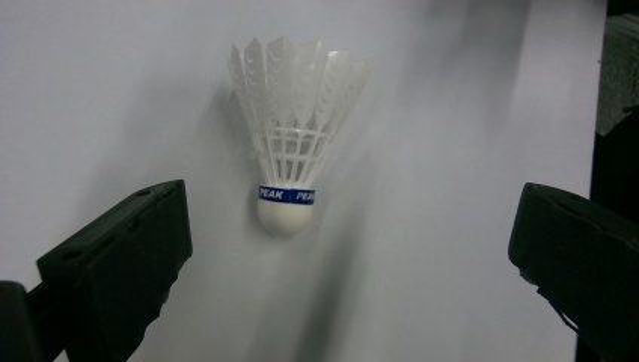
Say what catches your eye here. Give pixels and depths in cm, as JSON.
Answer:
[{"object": "white shuttlecock", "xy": [291, 139], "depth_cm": 13.7}]

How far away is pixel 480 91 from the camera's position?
199mm

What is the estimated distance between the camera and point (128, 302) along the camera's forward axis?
66mm

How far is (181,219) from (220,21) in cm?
14.4

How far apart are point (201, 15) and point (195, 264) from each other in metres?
0.138

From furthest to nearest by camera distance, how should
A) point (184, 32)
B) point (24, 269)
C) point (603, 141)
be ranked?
point (603, 141) → point (184, 32) → point (24, 269)

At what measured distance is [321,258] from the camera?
164 mm

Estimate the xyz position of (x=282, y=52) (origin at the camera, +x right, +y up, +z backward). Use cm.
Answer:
(-1.5, 5.1, -12.8)

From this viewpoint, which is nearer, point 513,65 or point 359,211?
point 359,211

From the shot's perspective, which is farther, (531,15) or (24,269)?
(531,15)

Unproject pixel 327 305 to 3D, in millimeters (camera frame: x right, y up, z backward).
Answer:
(4, -61, -160)

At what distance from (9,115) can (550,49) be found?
1.031 feet

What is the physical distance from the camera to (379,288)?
16.5 cm

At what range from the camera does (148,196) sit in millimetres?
79

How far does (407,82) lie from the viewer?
0.194 m

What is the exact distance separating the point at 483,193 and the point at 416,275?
6.1 cm

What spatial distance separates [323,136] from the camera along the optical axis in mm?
140

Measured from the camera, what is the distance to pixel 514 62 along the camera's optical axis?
0.207 meters
